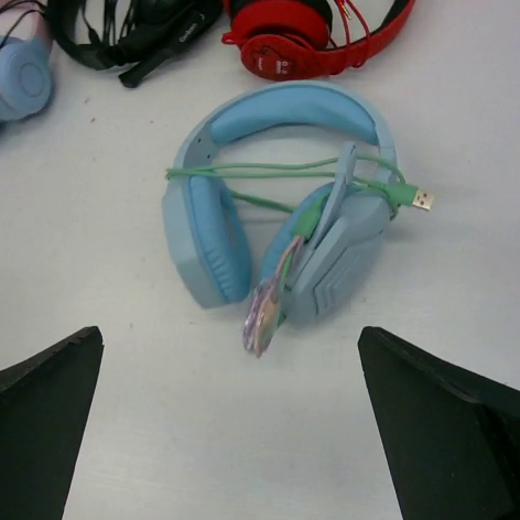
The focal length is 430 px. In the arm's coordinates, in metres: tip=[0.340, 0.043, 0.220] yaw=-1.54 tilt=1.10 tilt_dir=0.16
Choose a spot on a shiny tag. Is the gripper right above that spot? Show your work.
Shiny tag: pixel (264, 315)
Spot straight below the gripper: (299, 358)
Gap right in the picture ≈ -0.012 m
Gap up in the picture ≈ 0.024 m
Picture right, in the arm's axes = (cos(yaw), sin(yaw)) = (cos(-1.54), sin(-1.54)) = (0.031, -1.000)
Picture up, in the arm's axes = (-sin(yaw), cos(yaw)) = (1.000, 0.031)
Move = gap right × picture right + gap up × picture up = -0.012 × (0.031, -1.000) + 0.024 × (1.000, 0.031) = (0.024, 0.013) m
New position = tip + move = (0.340, 0.043) + (0.024, 0.013) = (0.364, 0.056) m
Length of the move = √(0.024² + 0.013²) = 0.027 m
Lined up (within 0.02 m)? 0.027 ≥ 0.02, so no
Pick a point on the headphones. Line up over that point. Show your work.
Headphones: pixel (207, 236)
Spot straight below the gripper: (299, 358)
Gap right in the picture ≈ -0.051 m
Gap up in the picture ≈ 0.082 m
Picture right, in the arm's axes = (cos(yaw), sin(yaw)) = (cos(-1.54), sin(-1.54)) = (0.031, -1.000)
Picture up, in the arm's axes = (-sin(yaw), cos(yaw)) = (1.000, 0.031)
Move = gap right × picture right + gap up × picture up = -0.051 × (0.031, -1.000) + 0.082 × (1.000, 0.031) = (0.080, 0.054) m
New position = tip + move = (0.340, 0.043) + (0.080, 0.054) = (0.420, 0.097) m
Length of the move = √(0.080² + 0.054²) = 0.097 m
Lined up to begin with (within 0.02 m)? 0.097 ≥ 0.02, so no
